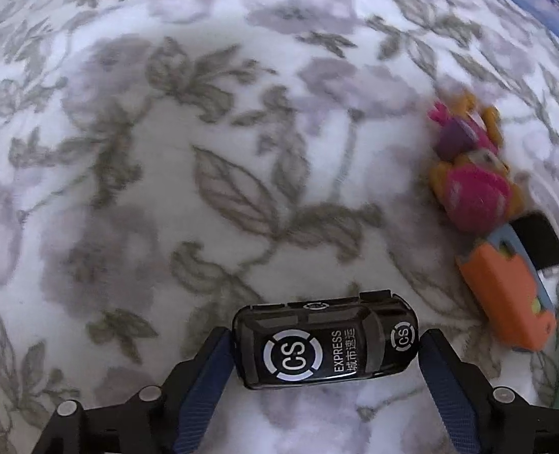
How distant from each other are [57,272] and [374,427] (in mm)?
172

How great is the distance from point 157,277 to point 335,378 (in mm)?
86

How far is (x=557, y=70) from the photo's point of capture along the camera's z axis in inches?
7.52

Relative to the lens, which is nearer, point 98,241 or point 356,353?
point 356,353

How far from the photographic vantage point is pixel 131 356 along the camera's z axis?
121mm

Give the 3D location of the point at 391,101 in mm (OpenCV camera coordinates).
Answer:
(62, -73, 160)

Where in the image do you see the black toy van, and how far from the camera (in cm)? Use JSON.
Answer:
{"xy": [326, 342], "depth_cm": 9.6}

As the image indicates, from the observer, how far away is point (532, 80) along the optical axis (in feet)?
0.578

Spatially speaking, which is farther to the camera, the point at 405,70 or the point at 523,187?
the point at 405,70

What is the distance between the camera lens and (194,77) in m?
0.157

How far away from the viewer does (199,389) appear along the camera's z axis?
7.8 centimetres

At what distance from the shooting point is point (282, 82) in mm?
159

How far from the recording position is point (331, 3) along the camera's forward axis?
0.172 metres

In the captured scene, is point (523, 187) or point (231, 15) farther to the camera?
point (231, 15)

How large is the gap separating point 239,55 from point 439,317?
18.0cm

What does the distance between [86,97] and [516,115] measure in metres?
0.283

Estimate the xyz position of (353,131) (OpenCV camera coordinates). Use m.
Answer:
(0.037, -0.050, 0.153)

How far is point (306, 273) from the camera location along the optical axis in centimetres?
13.5
